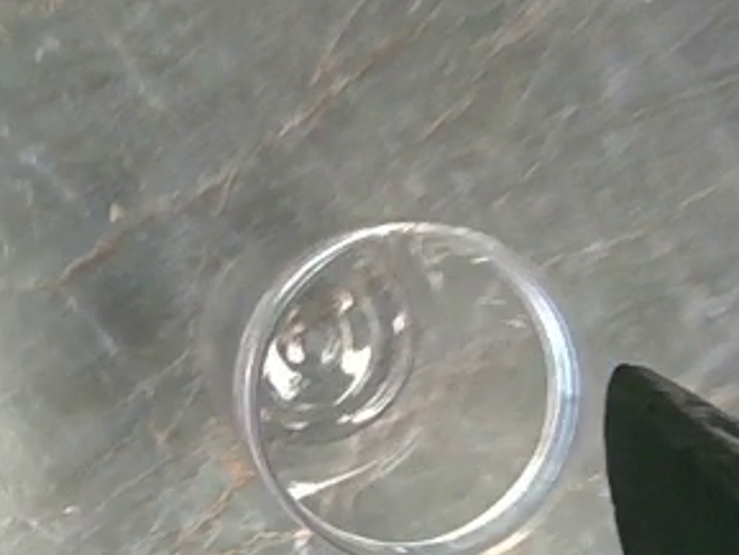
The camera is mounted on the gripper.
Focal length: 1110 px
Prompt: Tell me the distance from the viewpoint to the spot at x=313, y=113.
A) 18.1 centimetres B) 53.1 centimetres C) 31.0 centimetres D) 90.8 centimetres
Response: C

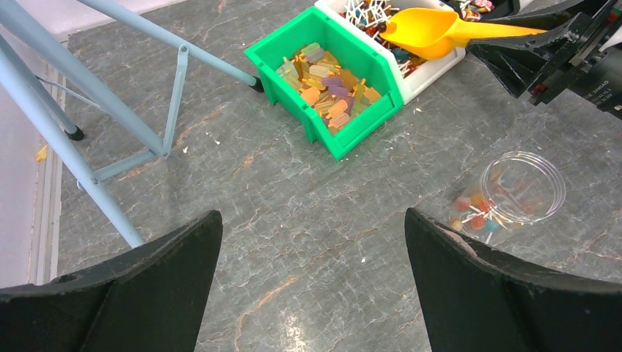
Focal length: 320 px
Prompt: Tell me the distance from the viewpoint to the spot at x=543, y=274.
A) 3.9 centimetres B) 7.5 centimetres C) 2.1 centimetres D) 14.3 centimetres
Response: B

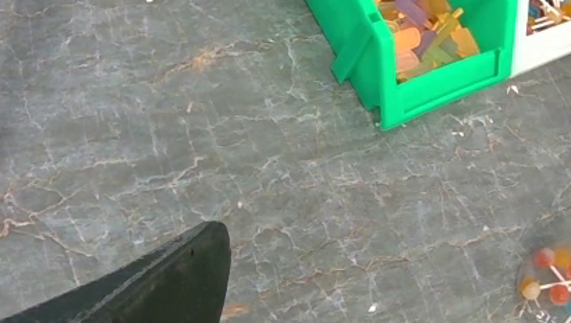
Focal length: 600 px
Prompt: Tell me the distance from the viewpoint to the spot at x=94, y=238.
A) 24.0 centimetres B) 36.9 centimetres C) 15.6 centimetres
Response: B

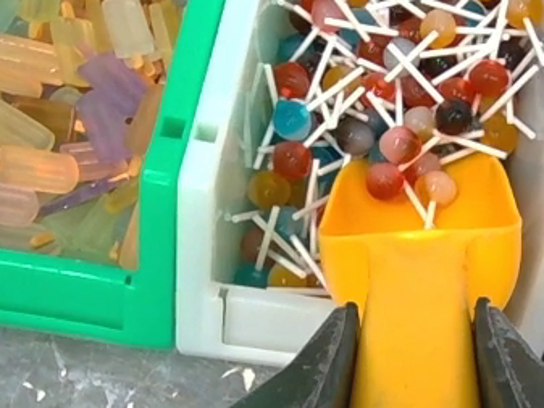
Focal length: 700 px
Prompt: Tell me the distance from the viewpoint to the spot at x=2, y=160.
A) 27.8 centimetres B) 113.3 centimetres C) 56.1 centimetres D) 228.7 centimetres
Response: A

